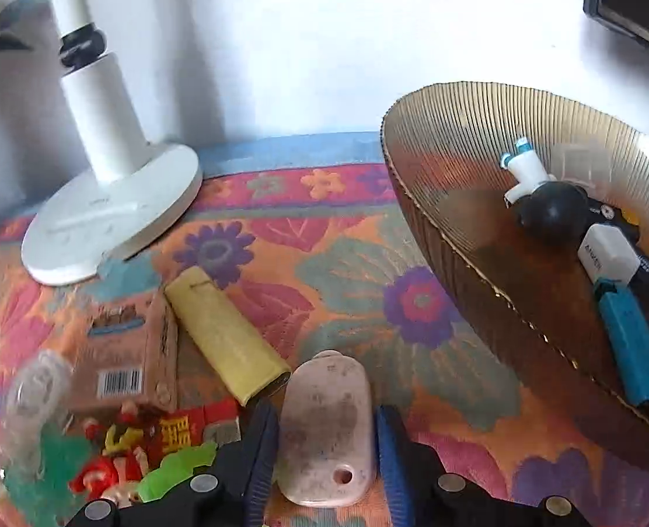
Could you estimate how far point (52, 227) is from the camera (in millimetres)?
216

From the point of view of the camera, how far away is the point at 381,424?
0.105 m

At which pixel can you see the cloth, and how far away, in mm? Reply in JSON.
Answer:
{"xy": [414, 306], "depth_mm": 161}

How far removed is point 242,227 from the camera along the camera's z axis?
211mm

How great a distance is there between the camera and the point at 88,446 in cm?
9.4

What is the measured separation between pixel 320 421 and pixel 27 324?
0.197 meters

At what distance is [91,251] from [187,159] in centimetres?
10.4

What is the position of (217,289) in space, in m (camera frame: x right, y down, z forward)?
(-0.050, 0.011, 0.163)

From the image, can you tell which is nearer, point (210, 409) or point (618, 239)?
point (210, 409)

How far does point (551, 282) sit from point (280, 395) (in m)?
0.151

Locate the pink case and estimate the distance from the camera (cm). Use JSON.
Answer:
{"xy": [327, 429], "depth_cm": 10.6}

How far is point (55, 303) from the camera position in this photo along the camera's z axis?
17.9 cm

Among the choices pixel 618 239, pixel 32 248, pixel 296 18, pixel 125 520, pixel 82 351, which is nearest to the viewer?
pixel 125 520

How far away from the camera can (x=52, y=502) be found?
3.25 inches

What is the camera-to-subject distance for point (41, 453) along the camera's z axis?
0.095m

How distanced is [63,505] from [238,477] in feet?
0.276

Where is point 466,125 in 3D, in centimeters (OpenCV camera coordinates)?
(8.6, -8.9, 20.1)

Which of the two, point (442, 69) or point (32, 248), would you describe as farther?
point (442, 69)

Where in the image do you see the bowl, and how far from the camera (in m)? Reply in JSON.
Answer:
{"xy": [464, 101], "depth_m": 0.196}

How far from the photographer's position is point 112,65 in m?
0.201
